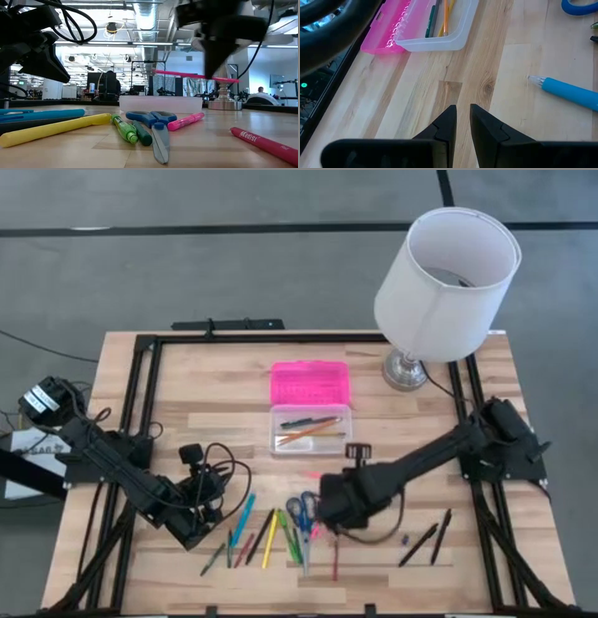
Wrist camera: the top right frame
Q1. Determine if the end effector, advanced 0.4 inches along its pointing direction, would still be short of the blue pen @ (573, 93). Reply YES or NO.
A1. YES

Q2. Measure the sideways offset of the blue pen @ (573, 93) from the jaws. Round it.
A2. 4 inches to the right

